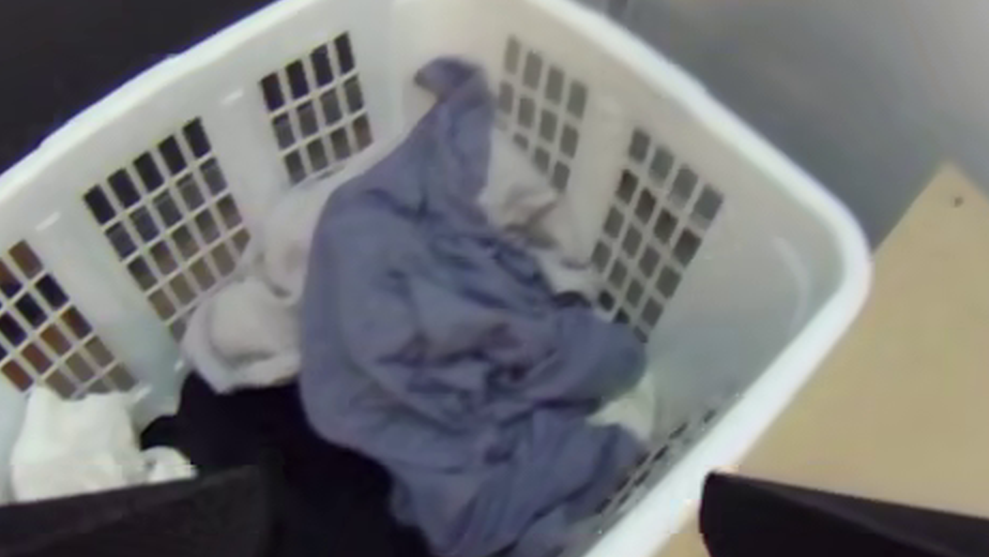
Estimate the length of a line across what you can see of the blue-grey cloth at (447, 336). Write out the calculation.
Physical size ≈ 18.9 cm
Endpoints: (308, 418), (545, 279)
Apparent size = √((545 - 308)² + (418 - 279)²) = 275 px
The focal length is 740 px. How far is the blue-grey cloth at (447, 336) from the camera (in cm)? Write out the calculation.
Depth = focal length · physical size / apparent size = 740 · 18.9 / 275 = 50.9 cm
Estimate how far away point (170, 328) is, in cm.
56.1
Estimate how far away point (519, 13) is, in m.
0.493
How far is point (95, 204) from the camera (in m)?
0.482
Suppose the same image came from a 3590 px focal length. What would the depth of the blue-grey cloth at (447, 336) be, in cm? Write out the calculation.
Depth = focal length · physical size / apparent size = 3590 · 18.9 / 275 = 246.7 cm
